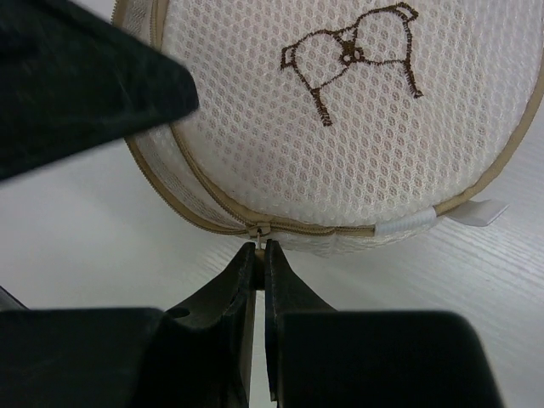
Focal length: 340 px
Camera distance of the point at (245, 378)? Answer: about 8 cm
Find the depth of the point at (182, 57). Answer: about 14 cm
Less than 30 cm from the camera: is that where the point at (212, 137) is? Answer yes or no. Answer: yes
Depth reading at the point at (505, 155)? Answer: about 13 cm
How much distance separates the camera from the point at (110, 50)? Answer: about 7 cm
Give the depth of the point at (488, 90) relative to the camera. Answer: about 13 cm
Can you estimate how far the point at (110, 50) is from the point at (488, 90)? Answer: about 13 cm
